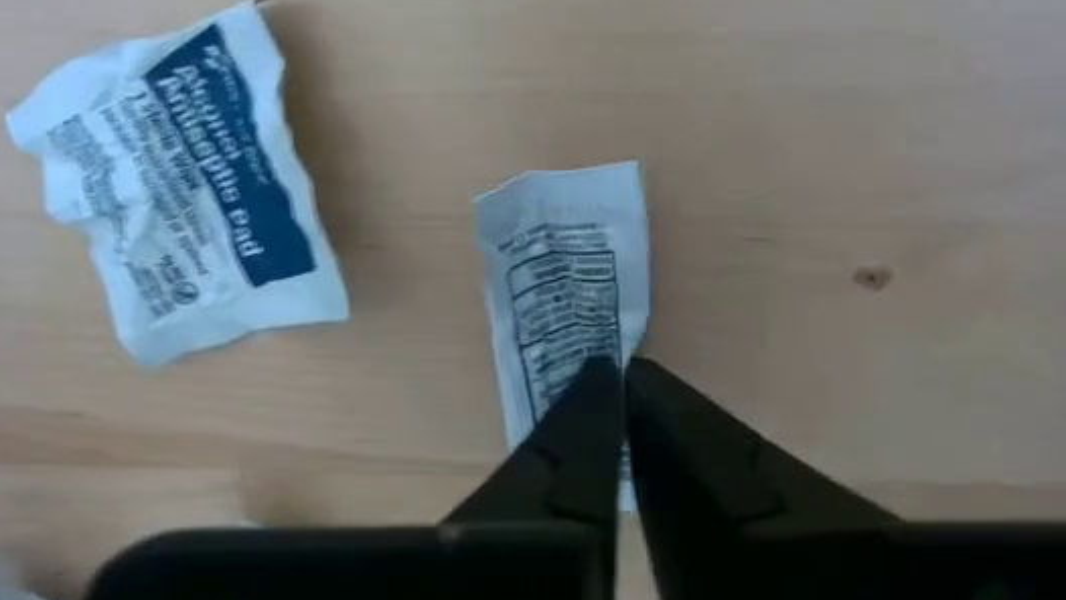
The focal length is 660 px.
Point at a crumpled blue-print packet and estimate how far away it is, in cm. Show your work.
Position in the image: (177, 181)
Edges: (128, 42), (225, 342)
Span in the image = √((225 − 128)² + (342 − 42)²) = 315 px
True span ≈ 4.6 cm
Depth = focal length × true span / span in the image = 660 × 4.6 / 315 = 9.6 cm
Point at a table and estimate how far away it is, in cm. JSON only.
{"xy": [955, 80], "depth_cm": 9.3}
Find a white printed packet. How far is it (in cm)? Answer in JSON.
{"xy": [568, 303], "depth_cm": 10.2}
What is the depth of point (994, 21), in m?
0.091
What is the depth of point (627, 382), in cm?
9.7
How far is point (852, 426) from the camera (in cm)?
10.9
